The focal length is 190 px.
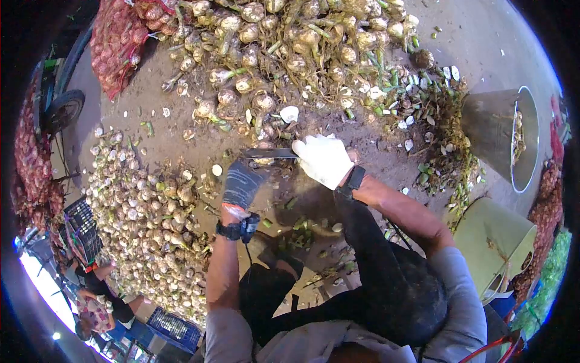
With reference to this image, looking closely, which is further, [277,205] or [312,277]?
[312,277]

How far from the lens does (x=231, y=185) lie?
13.85 inches

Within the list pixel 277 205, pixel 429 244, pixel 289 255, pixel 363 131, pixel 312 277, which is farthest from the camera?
pixel 312 277

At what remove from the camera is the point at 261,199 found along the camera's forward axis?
61.3cm

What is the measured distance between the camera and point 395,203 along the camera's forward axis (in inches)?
12.78

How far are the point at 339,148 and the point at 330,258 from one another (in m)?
0.487

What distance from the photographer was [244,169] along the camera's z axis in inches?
14.38

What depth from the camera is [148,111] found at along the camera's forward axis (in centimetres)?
51.0

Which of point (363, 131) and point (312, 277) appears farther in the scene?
point (312, 277)

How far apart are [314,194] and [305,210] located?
2.53 inches

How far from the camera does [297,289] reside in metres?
0.750

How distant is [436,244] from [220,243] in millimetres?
420

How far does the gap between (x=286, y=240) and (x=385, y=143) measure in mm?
473

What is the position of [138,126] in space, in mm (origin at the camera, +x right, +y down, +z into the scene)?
(-634, -244, 527)

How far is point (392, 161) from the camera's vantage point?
0.528 m

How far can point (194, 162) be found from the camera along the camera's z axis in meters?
0.578

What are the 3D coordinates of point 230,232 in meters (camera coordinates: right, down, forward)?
(-0.127, 0.093, 0.350)

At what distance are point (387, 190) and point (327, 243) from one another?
38.3 cm

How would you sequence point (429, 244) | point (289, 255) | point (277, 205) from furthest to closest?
point (289, 255) > point (277, 205) > point (429, 244)

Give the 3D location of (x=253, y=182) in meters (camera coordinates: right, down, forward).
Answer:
(-0.079, -0.007, 0.362)

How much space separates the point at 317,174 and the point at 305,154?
43 millimetres

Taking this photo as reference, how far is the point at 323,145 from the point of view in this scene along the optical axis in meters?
0.346
